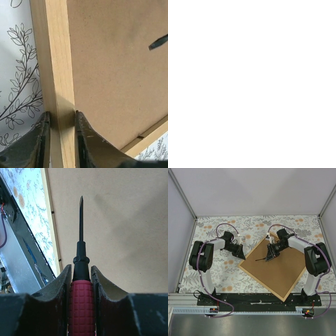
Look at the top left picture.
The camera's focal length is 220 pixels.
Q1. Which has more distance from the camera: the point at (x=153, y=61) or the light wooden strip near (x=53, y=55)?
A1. the point at (x=153, y=61)

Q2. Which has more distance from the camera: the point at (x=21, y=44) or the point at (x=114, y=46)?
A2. the point at (x=114, y=46)

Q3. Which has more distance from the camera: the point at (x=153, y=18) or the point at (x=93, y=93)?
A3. the point at (x=153, y=18)

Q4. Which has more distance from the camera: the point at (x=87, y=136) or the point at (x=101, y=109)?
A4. the point at (x=101, y=109)

